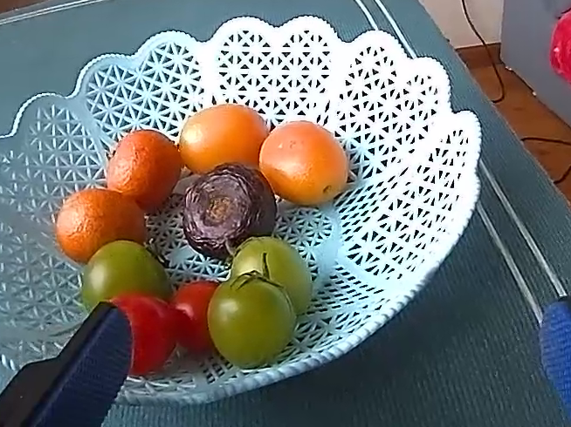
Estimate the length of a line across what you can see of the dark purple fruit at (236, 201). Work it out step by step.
Physical span ≈ 4.1 cm
Edge pixels: (184, 235), (266, 183)
Span in pixels = sqrt((266 - 184)^2 + (235 - 183)^2) = 97 px
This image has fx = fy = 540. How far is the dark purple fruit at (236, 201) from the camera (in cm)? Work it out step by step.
Depth = focal length * physical span / span in pixels = 540 * 4.1 / 97 = 22.8 cm
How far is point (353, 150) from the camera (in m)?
0.255
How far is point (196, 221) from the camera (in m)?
0.214
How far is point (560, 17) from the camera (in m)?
1.451
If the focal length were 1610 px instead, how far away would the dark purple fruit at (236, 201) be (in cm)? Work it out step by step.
Depth = focal length * physical span / span in pixels = 1610 * 4.1 / 97 = 68.1 cm
